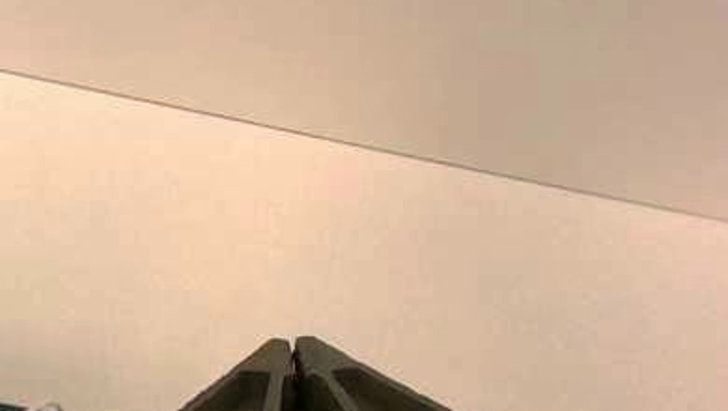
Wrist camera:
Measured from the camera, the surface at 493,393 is 552 mm away.
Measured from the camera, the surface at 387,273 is 619 mm away.
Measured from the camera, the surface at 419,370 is 558 mm away.
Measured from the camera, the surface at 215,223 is 638 mm away.
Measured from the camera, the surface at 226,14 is 672 mm away.
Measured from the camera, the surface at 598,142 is 683 mm away.
